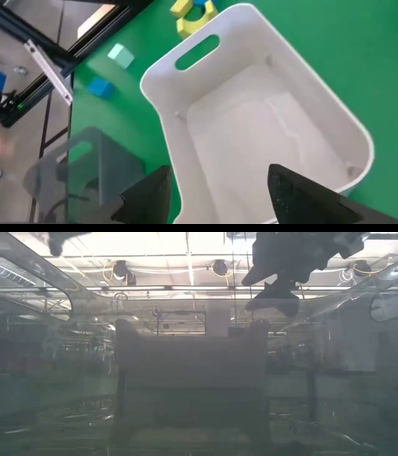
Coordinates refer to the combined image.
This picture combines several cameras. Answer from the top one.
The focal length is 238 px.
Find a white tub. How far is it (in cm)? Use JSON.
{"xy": [253, 125], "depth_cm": 25.0}
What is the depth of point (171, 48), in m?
0.384
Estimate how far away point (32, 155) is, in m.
2.301
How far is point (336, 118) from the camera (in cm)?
15.5
